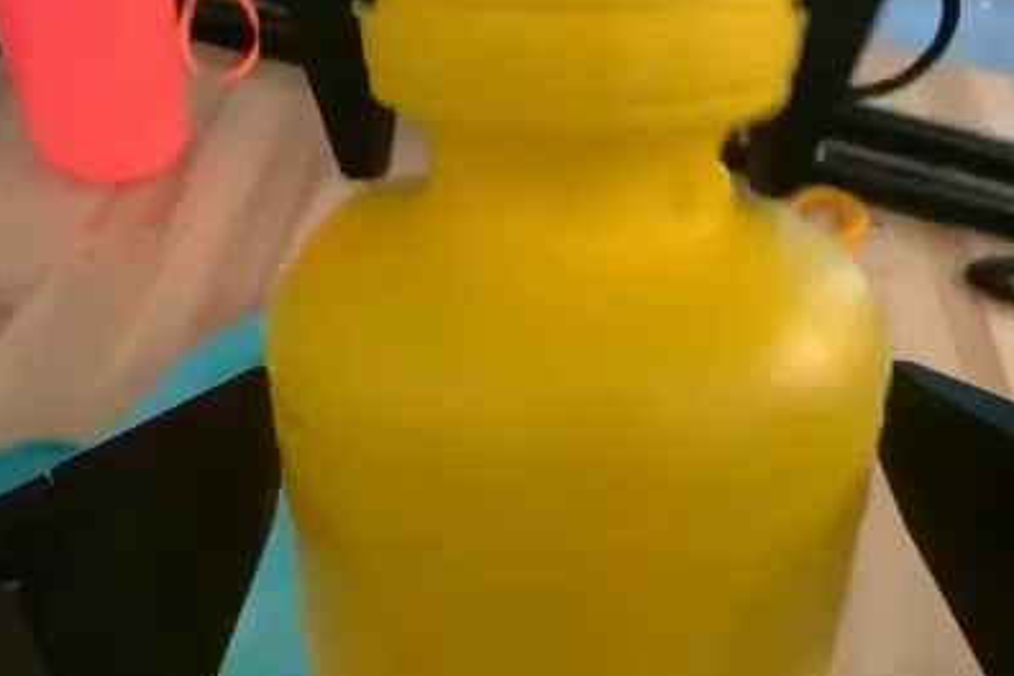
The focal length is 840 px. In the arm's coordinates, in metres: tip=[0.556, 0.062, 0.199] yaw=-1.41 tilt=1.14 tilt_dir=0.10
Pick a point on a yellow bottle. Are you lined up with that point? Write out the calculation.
Yellow bottle: pixel (579, 352)
Where the gripper would land if lowered straight down: (602, 409)
Gap right in the picture ≈ -0.010 m
Gap up in the picture ≈ -0.019 m (measured parallel to the ground, though from here the point appears above the landing spot)
Picture right, in the arm's axes = (cos(yaw), sin(yaw)) = (cos(-1.41), sin(-1.41)) = (0.160, -0.987)
Picture up, in the arm's axes = (-sin(yaw), cos(yaw)) = (0.987, 0.160)
Move = gap right × picture right + gap up × picture up = -0.010 × (0.160, -0.987) + (-0.019) × (0.987, 0.160) = (-0.020, 0.007) m
Goal = tip + move = (0.556, 0.062) + (-0.020, 0.007) = (0.536, 0.069) m
Distance to move = √((-0.020)² + 0.007²) = 0.021 m
Lined up (within 0.02 m)? 0.021 ≥ 0.02, so no
